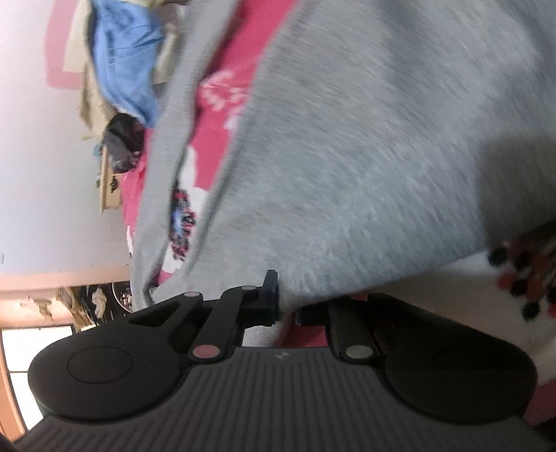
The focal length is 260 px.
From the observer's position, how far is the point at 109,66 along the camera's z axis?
1.117 ft

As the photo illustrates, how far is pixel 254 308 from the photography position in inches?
3.52

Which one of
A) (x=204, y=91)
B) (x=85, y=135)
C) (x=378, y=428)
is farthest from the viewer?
(x=85, y=135)

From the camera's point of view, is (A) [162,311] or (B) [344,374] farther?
(A) [162,311]

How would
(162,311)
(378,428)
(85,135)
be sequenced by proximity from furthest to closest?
1. (85,135)
2. (162,311)
3. (378,428)

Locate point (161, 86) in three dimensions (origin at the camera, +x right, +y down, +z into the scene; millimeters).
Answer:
(-205, -241, 355)

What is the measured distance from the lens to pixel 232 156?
20.3 cm

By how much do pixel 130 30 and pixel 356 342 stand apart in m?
0.52

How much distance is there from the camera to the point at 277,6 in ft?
0.60

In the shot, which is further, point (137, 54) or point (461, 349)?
point (137, 54)

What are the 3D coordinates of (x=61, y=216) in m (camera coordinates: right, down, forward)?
(-1.519, -0.083, 1.291)

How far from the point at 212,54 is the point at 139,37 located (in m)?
0.20

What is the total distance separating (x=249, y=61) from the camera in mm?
216

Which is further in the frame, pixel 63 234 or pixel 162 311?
pixel 63 234

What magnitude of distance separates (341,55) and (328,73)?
0.01m

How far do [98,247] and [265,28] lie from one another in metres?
1.86

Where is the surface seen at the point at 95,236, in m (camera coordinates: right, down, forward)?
(-1.331, 0.056, 1.481)

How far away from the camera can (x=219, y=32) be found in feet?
0.77

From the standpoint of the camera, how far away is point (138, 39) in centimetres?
29.8

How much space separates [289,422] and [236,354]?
2.4 cm

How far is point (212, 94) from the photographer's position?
27.0 centimetres

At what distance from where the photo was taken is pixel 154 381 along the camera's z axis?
4.4 centimetres

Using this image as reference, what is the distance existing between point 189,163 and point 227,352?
1.052 feet
